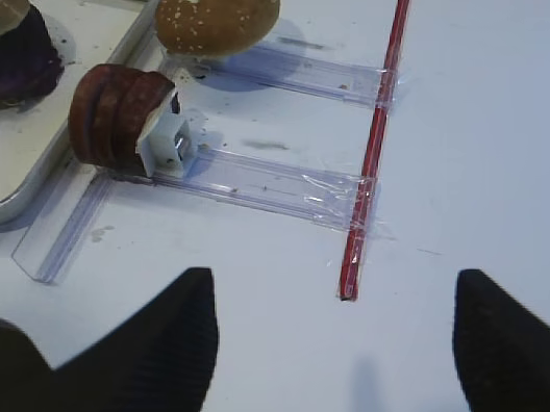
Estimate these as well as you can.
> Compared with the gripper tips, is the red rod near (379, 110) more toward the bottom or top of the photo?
top
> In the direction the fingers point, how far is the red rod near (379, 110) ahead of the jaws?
roughly 28 cm
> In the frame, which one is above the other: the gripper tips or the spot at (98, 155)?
the spot at (98, 155)
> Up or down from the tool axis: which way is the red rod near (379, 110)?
down
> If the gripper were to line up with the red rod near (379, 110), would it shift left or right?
right
